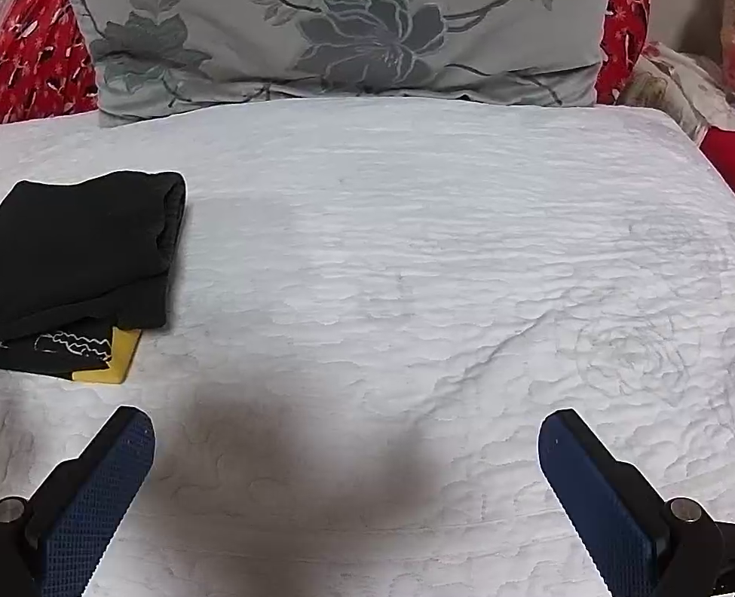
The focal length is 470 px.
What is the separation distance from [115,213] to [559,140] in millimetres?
406

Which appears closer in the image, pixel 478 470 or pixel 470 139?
pixel 478 470

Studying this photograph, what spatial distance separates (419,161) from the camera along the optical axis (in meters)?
0.382

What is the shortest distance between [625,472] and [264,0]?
47.9 cm

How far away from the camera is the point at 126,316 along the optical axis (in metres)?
0.251

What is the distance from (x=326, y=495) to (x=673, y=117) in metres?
0.741

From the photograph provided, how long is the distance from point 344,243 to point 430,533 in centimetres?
19.3

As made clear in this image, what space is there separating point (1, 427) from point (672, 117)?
88.6 centimetres

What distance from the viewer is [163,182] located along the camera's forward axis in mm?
328

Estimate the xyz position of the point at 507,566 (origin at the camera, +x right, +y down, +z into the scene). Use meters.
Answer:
(0.067, 0.127, 0.187)

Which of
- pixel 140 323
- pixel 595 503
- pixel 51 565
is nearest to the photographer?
pixel 51 565

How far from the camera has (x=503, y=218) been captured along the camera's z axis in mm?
335

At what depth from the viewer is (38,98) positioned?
0.525 metres

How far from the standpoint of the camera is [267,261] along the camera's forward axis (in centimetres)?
30.1

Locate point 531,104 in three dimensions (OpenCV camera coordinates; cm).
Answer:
(19.3, -22.1, 48.1)

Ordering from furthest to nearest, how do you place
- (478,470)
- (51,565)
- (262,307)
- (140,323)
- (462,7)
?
(462,7) > (262,307) > (140,323) > (478,470) > (51,565)

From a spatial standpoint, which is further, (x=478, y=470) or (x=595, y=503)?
(x=478, y=470)

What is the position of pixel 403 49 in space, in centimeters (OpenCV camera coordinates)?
(4.1, -25.9, 43.6)

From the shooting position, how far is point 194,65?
45.3 centimetres

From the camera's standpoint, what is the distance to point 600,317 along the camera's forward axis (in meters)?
0.275

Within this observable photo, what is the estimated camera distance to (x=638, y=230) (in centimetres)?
32.8

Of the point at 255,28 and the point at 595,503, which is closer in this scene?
the point at 595,503

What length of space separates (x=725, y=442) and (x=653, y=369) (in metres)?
0.070
